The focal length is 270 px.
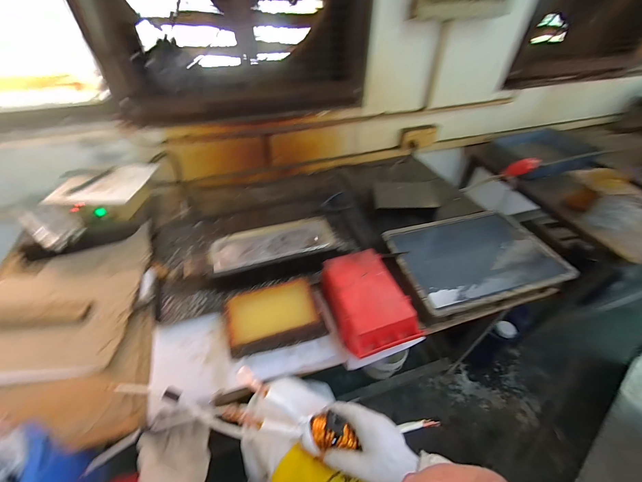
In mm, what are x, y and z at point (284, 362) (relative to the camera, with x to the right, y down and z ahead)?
(-82, 273, 612)

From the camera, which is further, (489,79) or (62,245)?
(489,79)

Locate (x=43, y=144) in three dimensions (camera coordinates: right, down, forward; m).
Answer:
(-0.896, -0.311, 0.879)

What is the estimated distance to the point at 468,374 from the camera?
1.371m

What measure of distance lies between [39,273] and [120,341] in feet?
1.265

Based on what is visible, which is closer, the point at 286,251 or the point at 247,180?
the point at 286,251

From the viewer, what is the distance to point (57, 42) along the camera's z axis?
0.794 meters

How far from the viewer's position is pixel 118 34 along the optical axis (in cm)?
78.6

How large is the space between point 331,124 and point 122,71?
0.723 metres

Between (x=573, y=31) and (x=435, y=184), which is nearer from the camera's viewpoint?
(x=435, y=184)

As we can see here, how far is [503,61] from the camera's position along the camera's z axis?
1.139 metres

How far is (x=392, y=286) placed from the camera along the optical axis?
60.0 cm

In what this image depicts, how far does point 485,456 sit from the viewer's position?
114.5 centimetres

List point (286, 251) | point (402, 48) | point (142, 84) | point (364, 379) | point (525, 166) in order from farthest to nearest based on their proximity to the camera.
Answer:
point (364, 379)
point (525, 166)
point (402, 48)
point (142, 84)
point (286, 251)

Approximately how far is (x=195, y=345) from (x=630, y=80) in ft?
7.270

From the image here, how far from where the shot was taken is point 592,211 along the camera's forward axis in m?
1.039

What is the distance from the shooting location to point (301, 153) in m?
1.226

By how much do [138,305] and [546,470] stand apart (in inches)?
66.01

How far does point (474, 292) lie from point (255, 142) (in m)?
0.984

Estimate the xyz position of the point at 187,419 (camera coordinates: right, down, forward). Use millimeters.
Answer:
(-222, 297, 454)

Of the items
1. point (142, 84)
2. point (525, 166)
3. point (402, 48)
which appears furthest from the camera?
point (525, 166)

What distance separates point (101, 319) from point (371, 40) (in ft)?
4.040

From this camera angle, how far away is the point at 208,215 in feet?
3.157
